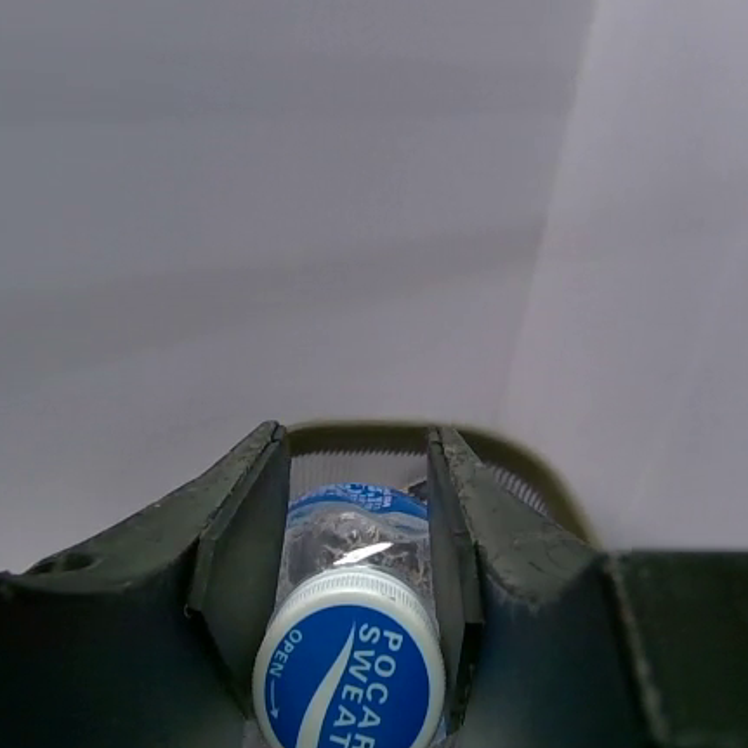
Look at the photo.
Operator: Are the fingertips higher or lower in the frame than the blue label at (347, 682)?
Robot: Higher
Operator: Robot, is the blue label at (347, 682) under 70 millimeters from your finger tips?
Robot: Yes
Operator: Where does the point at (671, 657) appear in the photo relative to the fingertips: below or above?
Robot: Below
